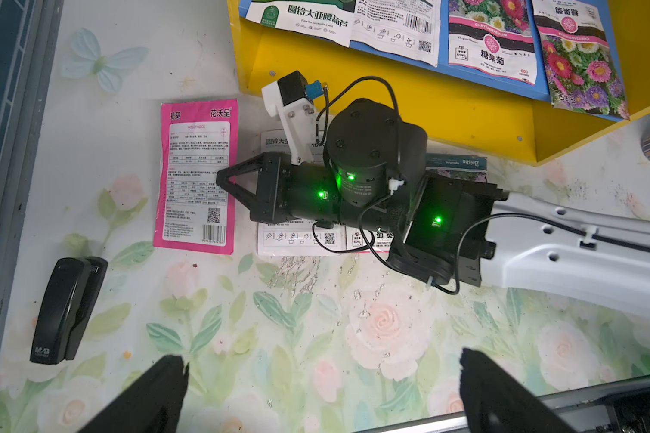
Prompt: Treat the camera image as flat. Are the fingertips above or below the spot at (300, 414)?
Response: Above.

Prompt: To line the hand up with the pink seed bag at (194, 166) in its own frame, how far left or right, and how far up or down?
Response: 16.7 cm left, 5.6 cm down.

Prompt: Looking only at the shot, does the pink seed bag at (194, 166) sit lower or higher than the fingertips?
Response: Higher.

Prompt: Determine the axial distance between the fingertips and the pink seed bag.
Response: 29.4 cm.

